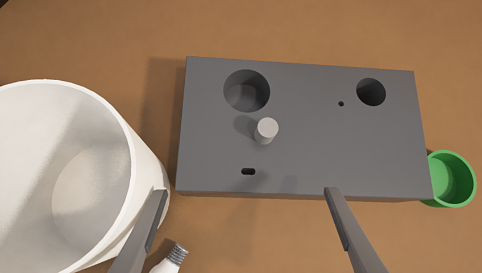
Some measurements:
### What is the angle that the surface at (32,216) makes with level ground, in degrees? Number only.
89

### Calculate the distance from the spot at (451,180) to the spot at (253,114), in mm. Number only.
186

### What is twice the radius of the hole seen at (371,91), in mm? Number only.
23

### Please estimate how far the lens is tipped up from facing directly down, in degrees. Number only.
17

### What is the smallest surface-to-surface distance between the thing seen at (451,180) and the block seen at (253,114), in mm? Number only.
13

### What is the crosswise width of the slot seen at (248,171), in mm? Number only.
5

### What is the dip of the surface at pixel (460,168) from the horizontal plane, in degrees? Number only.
88

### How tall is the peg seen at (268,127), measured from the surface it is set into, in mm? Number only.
18

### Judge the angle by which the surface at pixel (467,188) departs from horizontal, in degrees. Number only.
88

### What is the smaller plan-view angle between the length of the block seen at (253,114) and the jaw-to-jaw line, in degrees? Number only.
2

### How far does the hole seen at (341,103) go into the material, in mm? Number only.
5

